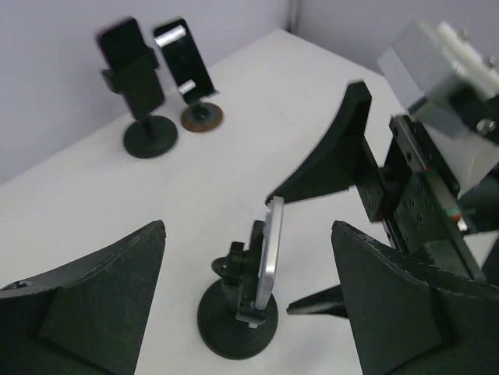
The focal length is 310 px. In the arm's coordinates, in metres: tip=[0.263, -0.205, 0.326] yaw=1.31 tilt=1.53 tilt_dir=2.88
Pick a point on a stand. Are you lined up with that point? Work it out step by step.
Stand: at (236, 331)
Where the gripper would land if it went straight down: (249, 295)
Offset right in the picture: about -0.017 m
Offset up in the picture: about 0.017 m (measured in the arm's xy plane; from this camera angle, the point appears below the landing spot)
Picture right, in the arm's axes = (cos(yaw), sin(yaw)) = (cos(1.31), sin(1.31)) = (0.258, 0.966)
Picture up, in the arm's axes = (-sin(yaw), cos(yaw)) = (-0.966, 0.258)
Move = offset right * picture right + offset up * picture up = -0.017 * (0.258, 0.966) + 0.017 * (-0.966, 0.258) = (-0.021, -0.012) m
Target = tip + move = (0.263, -0.205) + (-0.021, -0.012) = (0.242, -0.217) m
Distance to move = sqrt((-0.021)^2 + (-0.012)^2) = 0.024 m
Lined up (within 0.02 m)? 0.024 >= 0.02, so no
